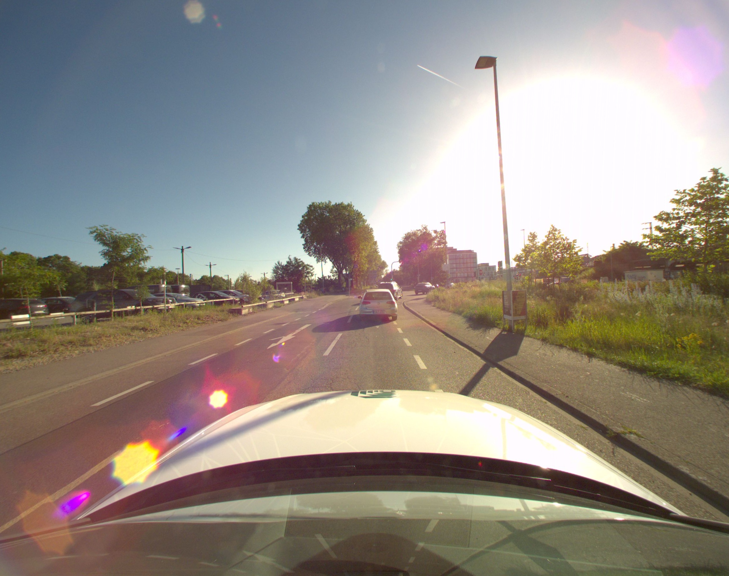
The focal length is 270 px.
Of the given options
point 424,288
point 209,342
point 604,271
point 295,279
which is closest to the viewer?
point 209,342

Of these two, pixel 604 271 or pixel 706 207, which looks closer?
pixel 706 207

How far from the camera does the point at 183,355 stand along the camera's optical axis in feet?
23.7

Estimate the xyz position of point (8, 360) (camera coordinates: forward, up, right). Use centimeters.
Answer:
(652, -176, -863)

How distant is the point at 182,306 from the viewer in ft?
53.1

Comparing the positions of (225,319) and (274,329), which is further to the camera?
(225,319)

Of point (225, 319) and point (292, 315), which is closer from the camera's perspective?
point (225, 319)

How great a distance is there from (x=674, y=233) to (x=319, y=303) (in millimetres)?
23681

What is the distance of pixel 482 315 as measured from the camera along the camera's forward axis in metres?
10.0

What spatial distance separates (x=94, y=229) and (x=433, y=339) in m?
13.6

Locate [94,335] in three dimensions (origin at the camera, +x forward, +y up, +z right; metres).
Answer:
(8.68, -1.53, -8.77)

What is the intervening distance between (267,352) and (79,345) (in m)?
6.17

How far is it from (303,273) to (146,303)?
104 feet

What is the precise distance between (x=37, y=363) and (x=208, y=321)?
297 inches

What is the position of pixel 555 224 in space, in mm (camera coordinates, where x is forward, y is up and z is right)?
(21433, 4777, 14624)

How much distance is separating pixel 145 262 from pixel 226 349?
9032 millimetres

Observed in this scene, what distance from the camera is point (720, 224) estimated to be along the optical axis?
1007cm

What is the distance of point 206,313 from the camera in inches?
616

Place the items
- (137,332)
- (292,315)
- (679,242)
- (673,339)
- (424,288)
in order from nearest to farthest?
1. (673,339)
2. (137,332)
3. (679,242)
4. (292,315)
5. (424,288)

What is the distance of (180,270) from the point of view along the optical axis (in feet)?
133

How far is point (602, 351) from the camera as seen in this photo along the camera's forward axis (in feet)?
17.4

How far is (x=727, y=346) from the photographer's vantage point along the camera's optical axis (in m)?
5.05

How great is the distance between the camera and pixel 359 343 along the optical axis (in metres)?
7.35
